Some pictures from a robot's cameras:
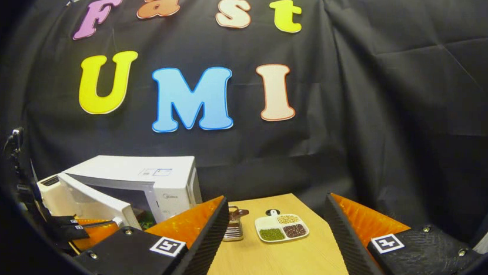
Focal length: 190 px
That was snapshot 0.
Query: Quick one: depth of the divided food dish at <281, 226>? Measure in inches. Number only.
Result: 20.6
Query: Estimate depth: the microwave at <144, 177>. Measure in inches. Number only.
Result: 17.7
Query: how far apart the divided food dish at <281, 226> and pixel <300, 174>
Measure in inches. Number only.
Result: 15.3
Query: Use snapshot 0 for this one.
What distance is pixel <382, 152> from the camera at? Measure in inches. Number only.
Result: 24.8
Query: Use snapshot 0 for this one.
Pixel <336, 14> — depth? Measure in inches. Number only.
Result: 29.8
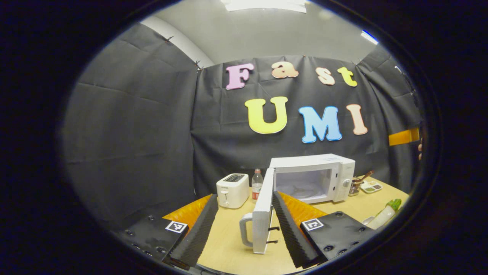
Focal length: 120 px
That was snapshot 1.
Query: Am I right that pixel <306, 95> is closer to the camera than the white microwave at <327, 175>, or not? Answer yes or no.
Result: no
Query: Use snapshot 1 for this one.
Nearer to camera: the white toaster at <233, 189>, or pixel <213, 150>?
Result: white toaster at <233, 189>
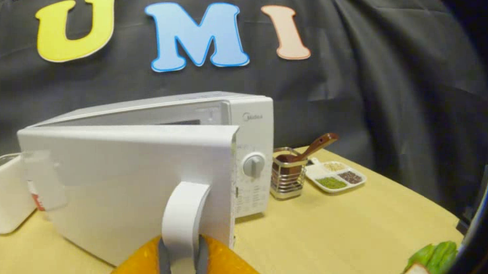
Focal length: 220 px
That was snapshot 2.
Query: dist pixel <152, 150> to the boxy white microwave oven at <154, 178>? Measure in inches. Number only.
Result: 0.9
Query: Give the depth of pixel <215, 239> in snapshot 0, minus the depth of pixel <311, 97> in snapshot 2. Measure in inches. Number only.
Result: -30.4
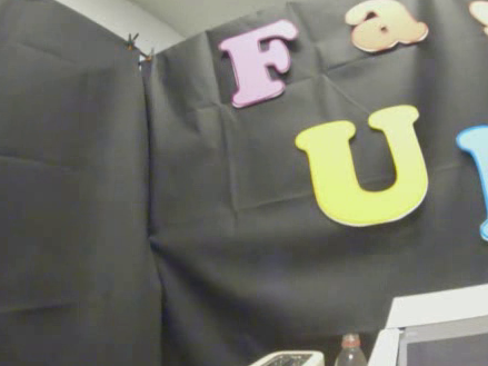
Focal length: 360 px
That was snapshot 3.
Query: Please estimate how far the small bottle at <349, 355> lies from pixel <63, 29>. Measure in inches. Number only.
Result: 54.0
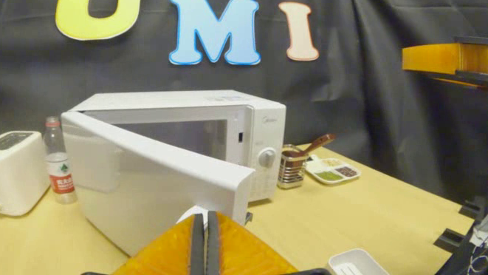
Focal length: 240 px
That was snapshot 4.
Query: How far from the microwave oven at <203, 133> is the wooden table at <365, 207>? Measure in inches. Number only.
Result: 18.5
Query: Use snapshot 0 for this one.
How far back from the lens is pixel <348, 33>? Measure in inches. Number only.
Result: 27.9
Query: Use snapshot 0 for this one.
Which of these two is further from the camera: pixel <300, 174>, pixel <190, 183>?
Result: pixel <300, 174>
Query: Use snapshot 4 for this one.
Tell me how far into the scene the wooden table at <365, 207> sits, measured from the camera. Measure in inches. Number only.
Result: 21.2
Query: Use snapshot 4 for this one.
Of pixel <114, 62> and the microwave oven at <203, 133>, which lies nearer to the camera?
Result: microwave oven at <203, 133>
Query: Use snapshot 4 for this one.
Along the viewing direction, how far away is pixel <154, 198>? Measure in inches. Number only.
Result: 7.6
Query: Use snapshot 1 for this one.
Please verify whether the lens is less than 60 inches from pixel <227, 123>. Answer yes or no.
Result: yes
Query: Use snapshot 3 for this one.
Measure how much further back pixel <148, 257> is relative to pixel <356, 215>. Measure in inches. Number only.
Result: 7.2
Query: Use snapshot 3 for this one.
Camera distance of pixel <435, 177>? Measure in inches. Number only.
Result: 31.4
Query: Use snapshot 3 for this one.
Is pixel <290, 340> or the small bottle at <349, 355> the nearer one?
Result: small bottle at <349, 355>
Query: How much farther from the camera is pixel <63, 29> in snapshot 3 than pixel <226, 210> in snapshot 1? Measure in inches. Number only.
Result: 20.1
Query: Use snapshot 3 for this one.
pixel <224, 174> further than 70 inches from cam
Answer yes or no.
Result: no
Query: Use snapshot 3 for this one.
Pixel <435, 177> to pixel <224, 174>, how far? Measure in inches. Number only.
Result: 23.4
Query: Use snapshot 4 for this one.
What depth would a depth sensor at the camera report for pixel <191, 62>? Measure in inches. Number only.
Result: 30.5
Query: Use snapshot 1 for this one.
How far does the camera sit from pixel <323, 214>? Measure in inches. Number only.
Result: 2.8
